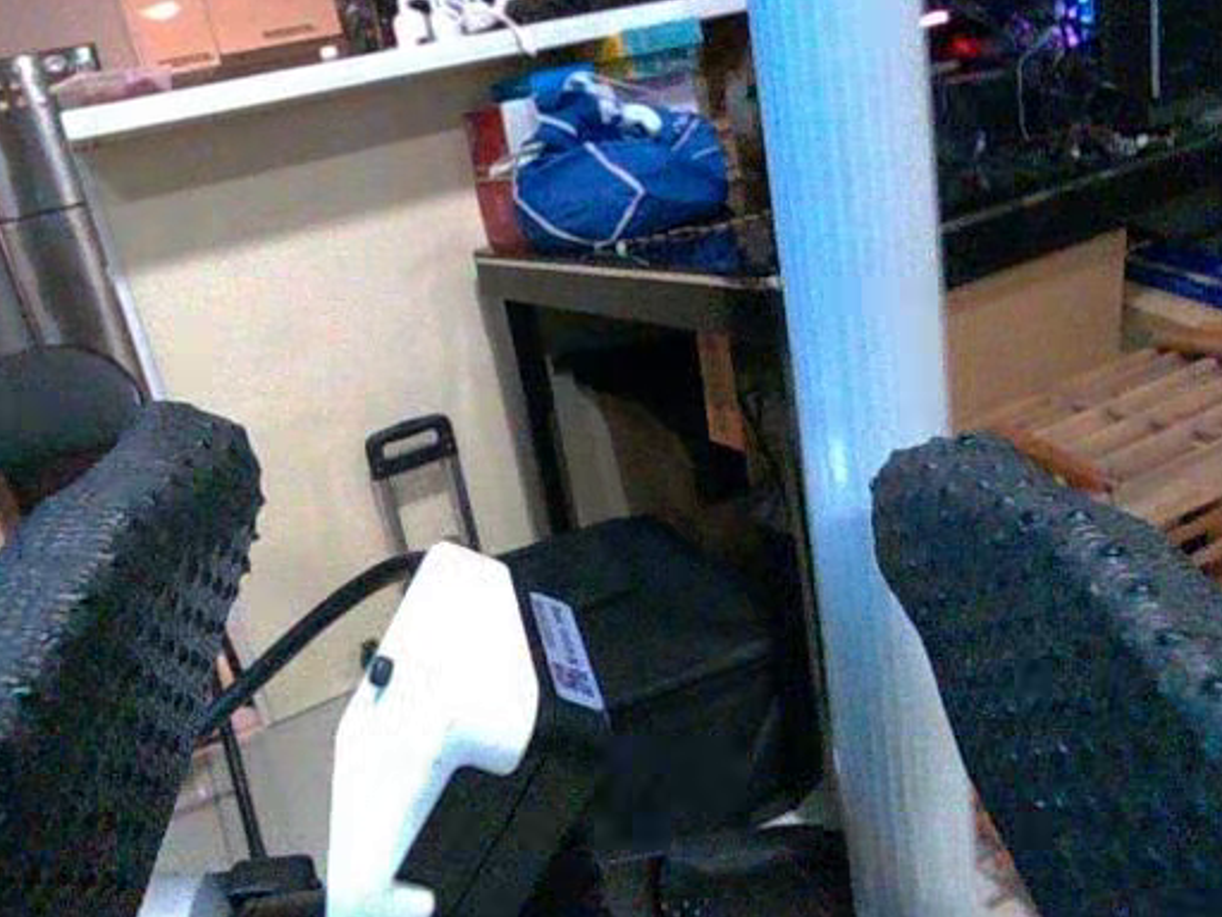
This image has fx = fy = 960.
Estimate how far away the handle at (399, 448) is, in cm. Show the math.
Actual size ≈ 14.7 cm
Opposite edges: (367, 459), (451, 431)
Size in the image = √((451 − 367)² + (459 − 431)²) = 89 px
Distance from the camera = focal length × actual size / size in the image = 960 × 14.7 / 89 = 158.6 cm
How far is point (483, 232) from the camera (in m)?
1.601
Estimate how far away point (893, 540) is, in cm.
9.8
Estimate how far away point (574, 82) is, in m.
1.356
